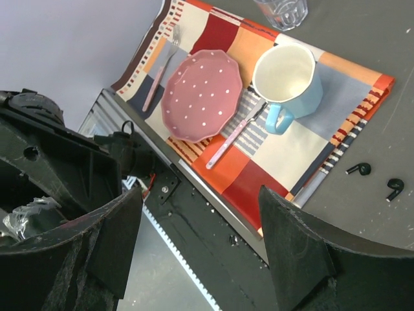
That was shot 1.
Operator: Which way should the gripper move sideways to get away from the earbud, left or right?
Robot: left
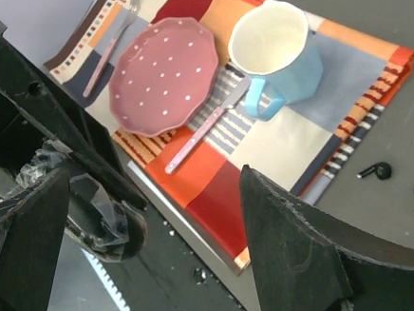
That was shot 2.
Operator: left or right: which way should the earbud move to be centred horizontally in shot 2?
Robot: left
